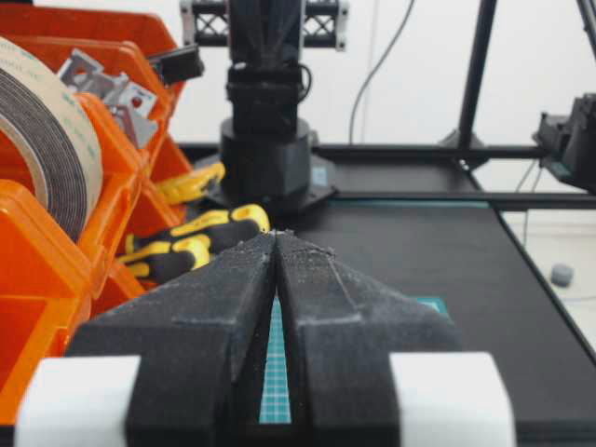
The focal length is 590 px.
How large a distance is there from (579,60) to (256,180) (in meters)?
1.827

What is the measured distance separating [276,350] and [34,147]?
15.02 inches

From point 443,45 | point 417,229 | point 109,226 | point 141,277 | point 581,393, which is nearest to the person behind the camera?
point 109,226

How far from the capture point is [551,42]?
2.089m

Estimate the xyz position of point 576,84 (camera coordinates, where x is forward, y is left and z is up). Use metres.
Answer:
(2.181, -1.072, 0.502)

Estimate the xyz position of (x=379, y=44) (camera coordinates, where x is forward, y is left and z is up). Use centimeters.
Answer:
(209.7, -32.7, 62.3)

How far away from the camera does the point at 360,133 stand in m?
2.219

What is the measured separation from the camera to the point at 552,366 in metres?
0.555

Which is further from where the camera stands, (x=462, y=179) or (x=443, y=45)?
(x=443, y=45)

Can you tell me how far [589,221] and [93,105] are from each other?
107.95 inches

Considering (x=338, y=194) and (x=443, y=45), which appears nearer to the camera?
(x=338, y=194)

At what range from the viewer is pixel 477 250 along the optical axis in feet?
2.404

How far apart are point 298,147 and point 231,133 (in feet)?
0.291

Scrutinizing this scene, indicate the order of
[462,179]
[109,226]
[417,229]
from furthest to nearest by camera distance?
[462,179], [417,229], [109,226]

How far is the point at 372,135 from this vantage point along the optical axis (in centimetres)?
222.8

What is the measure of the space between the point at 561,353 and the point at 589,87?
194.1 centimetres

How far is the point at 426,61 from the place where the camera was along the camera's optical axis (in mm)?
2104

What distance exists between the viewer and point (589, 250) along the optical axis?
2.474m

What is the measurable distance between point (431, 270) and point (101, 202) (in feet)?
1.629

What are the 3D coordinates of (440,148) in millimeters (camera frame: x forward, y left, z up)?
(999, -258, 120)

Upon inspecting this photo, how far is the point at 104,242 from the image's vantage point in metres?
0.260

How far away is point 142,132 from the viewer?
1.086 ft

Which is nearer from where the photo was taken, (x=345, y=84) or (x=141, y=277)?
(x=141, y=277)
